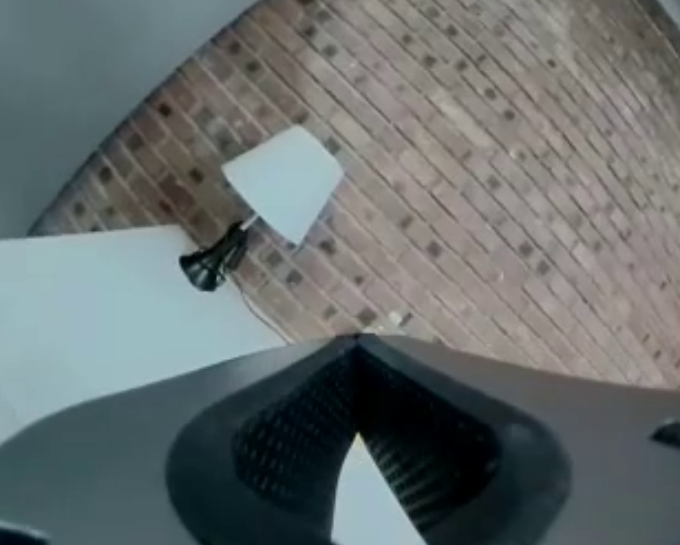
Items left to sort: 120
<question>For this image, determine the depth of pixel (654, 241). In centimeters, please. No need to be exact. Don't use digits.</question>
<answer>eighty-seven centimetres</answer>
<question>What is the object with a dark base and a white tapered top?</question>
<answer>A lamp</answer>
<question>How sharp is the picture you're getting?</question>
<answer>Somewhat soft and blurry</answer>
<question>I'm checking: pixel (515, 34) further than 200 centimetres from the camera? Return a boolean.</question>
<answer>false</answer>
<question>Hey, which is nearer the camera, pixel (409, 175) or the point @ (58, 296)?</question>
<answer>the point @ (58, 296)</answer>
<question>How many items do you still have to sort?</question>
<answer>120 items</answer>
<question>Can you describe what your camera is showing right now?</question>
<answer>My tilted view shows a lamp with a white shade and dark base on a white surface, against a brick wall, with part of my dark gripper at the bottom.</answer>
